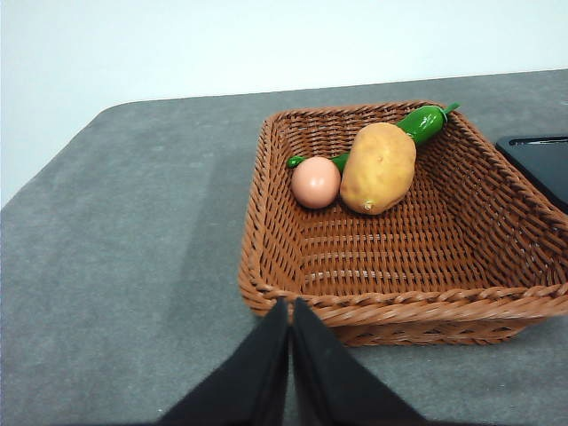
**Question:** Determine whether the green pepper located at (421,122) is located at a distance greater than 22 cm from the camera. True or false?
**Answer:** true

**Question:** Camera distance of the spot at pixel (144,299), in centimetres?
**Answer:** roughly 29.5 cm

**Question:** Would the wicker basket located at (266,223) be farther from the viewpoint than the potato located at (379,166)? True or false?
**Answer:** false

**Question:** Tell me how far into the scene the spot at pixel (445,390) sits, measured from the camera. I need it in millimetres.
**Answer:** roughly 224 mm

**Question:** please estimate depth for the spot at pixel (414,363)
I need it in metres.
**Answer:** roughly 0.239 m

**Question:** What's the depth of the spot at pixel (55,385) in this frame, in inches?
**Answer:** roughly 9.4 in

